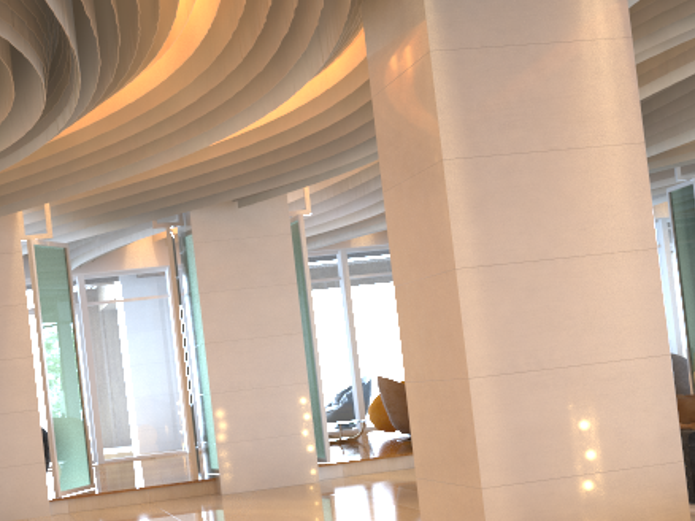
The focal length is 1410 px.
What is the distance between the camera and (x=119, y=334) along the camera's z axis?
80.8ft

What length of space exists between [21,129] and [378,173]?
741 centimetres

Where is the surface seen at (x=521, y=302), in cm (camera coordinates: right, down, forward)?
(99, 24, 811)

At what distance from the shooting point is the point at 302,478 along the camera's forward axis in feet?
57.1

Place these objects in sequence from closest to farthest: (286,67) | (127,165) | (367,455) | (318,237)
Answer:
(286,67)
(127,165)
(367,455)
(318,237)

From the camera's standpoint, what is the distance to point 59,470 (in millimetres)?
17099

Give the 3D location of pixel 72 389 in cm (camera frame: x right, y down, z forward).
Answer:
(-351, 165, 1774)

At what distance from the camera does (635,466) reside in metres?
8.18

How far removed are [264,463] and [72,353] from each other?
289 cm

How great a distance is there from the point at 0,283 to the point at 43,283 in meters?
0.58

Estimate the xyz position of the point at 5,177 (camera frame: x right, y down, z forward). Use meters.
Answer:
(-3.65, -0.89, 14.90)

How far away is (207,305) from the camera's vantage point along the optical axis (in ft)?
56.8

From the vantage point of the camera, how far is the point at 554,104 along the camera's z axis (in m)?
8.28

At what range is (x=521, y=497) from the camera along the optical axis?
7991 millimetres

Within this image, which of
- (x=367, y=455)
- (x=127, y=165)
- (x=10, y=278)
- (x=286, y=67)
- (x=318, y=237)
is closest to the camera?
(x=286, y=67)

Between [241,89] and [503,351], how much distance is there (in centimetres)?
439

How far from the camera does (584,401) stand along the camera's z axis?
814 centimetres

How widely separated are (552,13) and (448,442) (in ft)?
8.49

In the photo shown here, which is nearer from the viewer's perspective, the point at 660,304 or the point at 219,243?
the point at 660,304

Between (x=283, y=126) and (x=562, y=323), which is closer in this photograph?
(x=562, y=323)

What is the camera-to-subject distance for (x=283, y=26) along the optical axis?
962 cm

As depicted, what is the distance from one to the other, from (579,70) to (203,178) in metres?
8.52

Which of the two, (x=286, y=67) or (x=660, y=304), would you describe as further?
(x=286, y=67)
